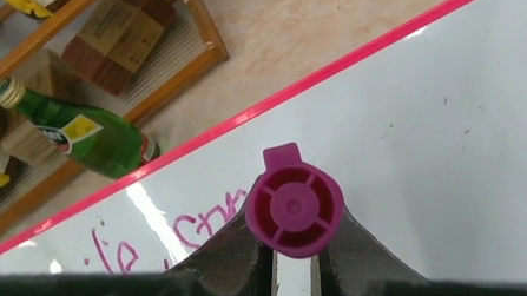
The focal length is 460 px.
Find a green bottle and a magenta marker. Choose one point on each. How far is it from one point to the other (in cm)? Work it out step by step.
Green bottle: pixel (90, 135), depth: about 48.2 cm
Magenta marker: pixel (294, 205), depth: about 8.2 cm
Gap in the image plane: about 22.9 cm
Depth gap = 48.2 - 8.2 = 40.0 cm
Straight-line distance = sqrt(gap in the image plane^2 + depth gap^2) = sqrt(22.9^2 + 40.0^2) = 46.1 cm
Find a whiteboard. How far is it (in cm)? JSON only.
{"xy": [501, 136], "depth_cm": 20.8}
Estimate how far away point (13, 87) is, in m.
0.430
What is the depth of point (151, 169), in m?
0.249
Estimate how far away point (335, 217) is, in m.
0.081
